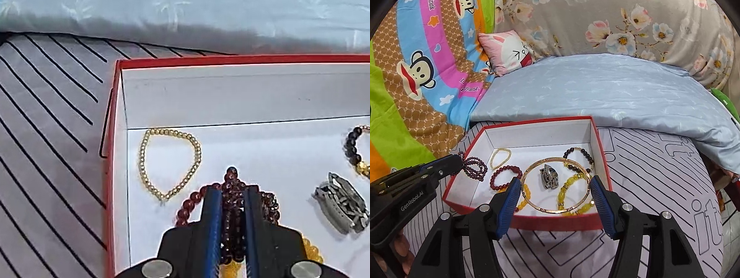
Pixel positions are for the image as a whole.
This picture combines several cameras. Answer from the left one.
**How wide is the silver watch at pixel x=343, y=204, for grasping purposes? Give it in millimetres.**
I'd say 27 mm.

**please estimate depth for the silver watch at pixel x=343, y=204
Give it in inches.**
The camera is 9 in from the silver watch at pixel x=343, y=204.

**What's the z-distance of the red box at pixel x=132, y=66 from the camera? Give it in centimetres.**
About 25 cm.

